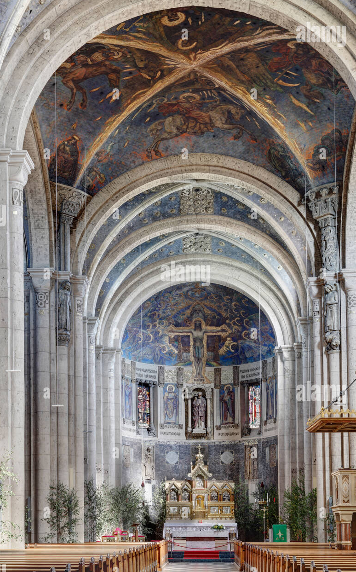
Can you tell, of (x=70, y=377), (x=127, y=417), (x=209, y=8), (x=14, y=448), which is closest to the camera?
(x=14, y=448)

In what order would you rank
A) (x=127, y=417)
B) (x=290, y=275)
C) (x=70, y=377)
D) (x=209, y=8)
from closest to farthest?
(x=209, y=8)
(x=70, y=377)
(x=290, y=275)
(x=127, y=417)

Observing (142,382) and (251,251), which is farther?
(142,382)

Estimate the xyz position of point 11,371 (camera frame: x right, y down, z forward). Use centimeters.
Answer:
(-260, 133, 1316)

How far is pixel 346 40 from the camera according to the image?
49.7 ft

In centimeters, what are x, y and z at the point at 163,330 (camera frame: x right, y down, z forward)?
(-67, 198, 3774)

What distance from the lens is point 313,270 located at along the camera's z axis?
23271 millimetres

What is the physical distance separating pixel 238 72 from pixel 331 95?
7.94 ft

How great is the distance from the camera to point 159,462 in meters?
36.8

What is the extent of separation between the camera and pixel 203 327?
37973 mm

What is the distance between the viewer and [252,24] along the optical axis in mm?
18348

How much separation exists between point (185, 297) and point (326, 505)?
16.6 metres

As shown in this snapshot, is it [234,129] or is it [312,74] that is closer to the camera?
[312,74]

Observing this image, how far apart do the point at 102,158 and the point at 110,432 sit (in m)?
12.0

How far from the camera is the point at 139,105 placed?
21625mm

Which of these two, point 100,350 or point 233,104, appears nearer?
point 233,104

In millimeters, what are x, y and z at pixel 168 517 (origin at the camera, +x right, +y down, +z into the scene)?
(-400, 9365, 33996)

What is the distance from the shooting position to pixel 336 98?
64.4 feet

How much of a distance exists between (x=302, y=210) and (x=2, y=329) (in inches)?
483

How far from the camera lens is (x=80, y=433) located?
22.2m

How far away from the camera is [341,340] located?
70.4 ft

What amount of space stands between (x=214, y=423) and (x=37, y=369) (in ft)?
62.5

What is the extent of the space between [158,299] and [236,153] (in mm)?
13168
